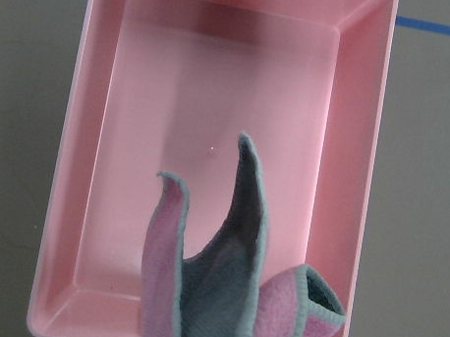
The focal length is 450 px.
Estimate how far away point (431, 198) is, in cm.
47.9
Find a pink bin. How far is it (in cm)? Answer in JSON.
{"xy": [212, 41], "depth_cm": 46.1}
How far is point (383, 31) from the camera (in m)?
0.385
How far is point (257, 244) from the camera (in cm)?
23.1
